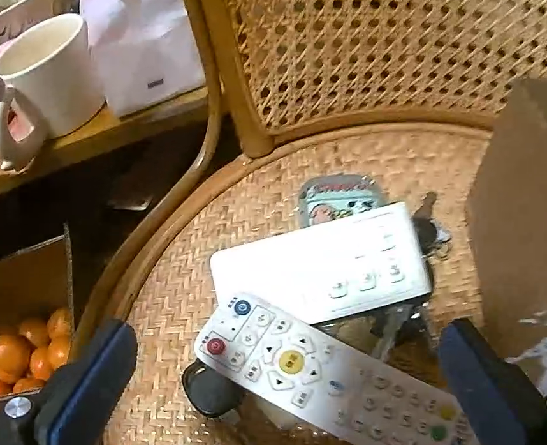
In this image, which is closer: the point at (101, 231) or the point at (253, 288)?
point at (253, 288)
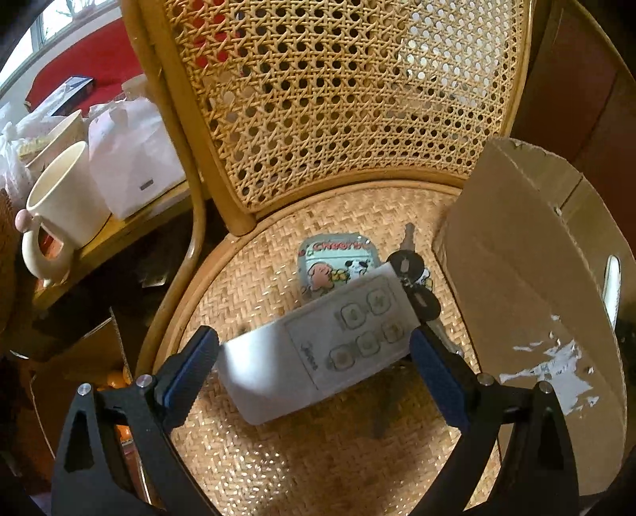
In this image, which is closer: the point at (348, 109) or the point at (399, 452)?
point at (399, 452)
